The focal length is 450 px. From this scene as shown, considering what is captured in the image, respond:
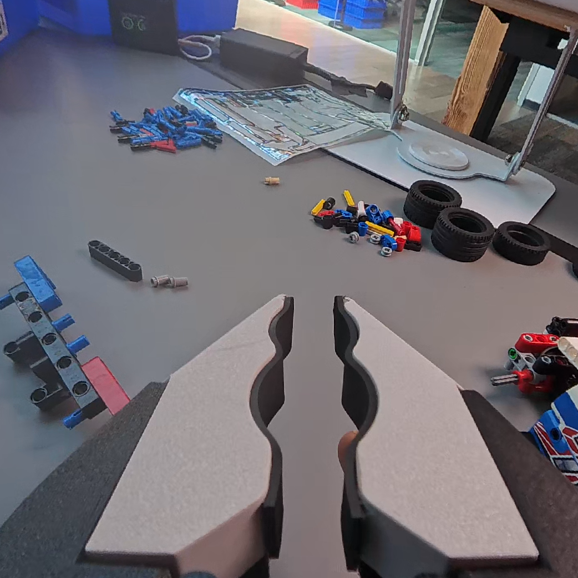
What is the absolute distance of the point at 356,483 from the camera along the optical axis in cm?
7.0

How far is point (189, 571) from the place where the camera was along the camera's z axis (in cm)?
5.9

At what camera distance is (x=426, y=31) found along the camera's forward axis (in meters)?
3.815

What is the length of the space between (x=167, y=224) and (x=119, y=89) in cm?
25.3

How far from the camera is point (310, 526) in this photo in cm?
16.5

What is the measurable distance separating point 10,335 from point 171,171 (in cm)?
19.5

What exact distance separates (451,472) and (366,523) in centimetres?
1.7

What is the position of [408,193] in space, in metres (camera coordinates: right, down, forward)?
(0.099, -0.075, 0.372)

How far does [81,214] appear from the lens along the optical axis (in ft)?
1.018

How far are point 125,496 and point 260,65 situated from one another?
0.627 meters

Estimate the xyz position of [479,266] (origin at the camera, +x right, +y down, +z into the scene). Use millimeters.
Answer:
(144, -15, 330)

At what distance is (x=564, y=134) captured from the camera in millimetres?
3115

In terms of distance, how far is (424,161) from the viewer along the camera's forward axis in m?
0.446

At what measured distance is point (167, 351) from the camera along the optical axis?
0.227 m

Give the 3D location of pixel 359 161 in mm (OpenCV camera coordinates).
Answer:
(69, -117, 439)

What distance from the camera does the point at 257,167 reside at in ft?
1.326
